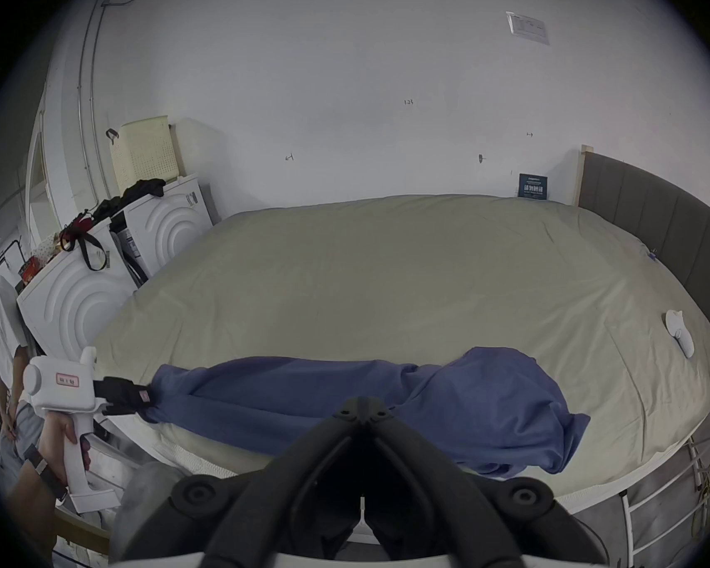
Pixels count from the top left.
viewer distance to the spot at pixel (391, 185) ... 112.3 cm
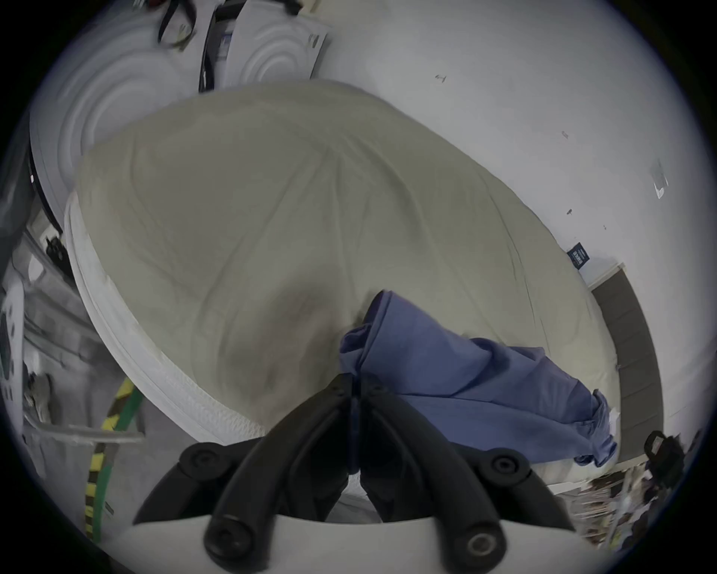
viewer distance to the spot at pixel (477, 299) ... 22.4 cm
